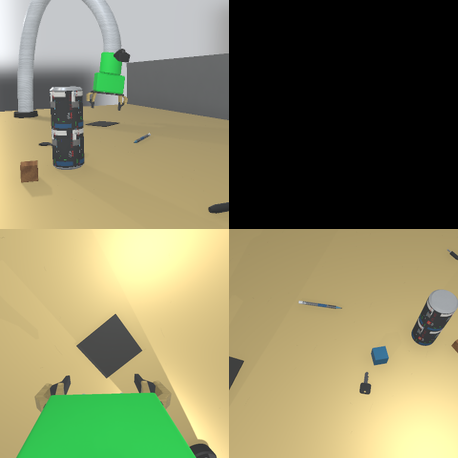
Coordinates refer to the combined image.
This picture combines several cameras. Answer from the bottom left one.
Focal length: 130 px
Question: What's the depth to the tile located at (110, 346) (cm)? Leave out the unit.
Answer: 20.3

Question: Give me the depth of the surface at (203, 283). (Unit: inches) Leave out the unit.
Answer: 8.4

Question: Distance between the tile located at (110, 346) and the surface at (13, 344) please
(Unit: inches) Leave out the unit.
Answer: 5.6

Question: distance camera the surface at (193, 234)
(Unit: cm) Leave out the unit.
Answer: 18.9

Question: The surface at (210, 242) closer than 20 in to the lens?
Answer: yes

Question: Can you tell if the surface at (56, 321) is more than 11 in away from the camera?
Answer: no

